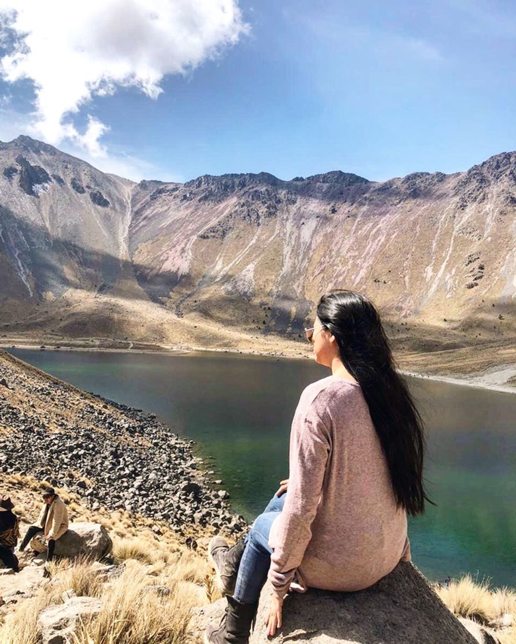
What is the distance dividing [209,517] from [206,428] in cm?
1726

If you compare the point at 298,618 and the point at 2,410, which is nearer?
the point at 298,618

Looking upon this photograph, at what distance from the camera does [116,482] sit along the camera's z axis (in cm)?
1781

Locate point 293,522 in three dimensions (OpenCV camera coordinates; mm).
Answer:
(225, 1254, 2725)

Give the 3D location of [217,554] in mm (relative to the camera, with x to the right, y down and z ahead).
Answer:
(-398, 2310, 4336)

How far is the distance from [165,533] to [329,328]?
42.8 feet

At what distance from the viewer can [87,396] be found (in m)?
31.8

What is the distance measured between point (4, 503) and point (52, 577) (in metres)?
2.17

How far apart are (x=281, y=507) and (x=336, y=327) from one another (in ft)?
5.12

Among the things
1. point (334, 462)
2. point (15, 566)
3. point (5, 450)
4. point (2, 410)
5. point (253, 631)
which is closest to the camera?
point (334, 462)

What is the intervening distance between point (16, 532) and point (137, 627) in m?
5.34

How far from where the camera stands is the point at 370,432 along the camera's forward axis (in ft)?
9.06

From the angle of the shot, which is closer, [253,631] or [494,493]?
[253,631]

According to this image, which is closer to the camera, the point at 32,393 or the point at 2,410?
the point at 2,410

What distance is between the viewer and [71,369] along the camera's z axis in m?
62.8

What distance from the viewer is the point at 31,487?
42.8 ft

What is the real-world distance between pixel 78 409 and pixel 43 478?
1325 cm

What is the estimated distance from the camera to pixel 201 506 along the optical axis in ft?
59.8

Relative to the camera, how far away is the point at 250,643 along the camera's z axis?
10.3 feet

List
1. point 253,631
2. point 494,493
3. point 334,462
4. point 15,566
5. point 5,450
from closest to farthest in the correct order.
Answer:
point 334,462
point 253,631
point 15,566
point 5,450
point 494,493

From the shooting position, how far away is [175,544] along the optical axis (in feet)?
42.2

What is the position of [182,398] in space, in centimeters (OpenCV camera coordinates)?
(-795, 807, 4581)

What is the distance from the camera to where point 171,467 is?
23.4 metres
